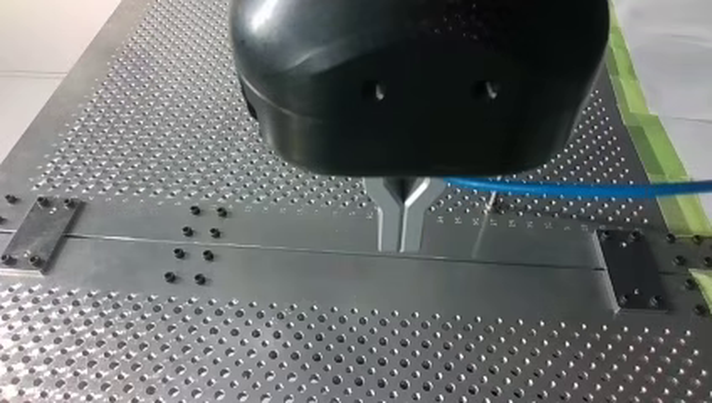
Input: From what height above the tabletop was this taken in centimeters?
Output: Approximately 44.0 centimetres.
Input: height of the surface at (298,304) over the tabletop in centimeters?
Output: Approximately 0.0 centimetres.
